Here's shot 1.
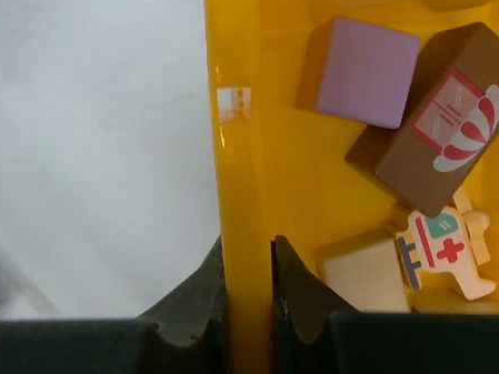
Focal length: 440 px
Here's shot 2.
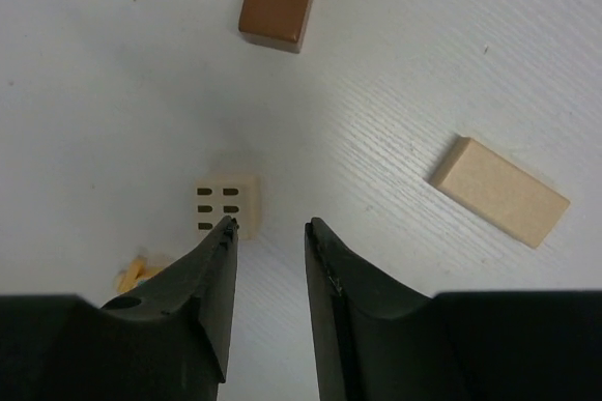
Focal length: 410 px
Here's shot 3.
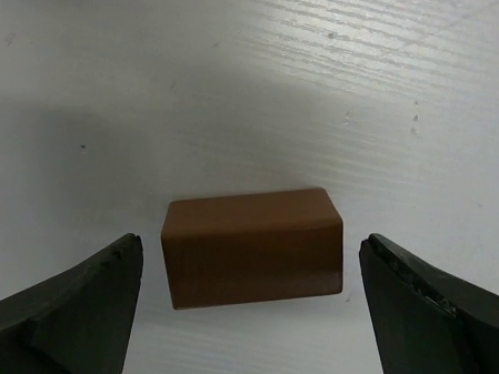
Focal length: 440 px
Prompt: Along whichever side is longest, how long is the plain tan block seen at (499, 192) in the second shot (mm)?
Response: That's around 61mm.

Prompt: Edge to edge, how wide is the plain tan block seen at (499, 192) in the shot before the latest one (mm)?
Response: Around 30mm across.

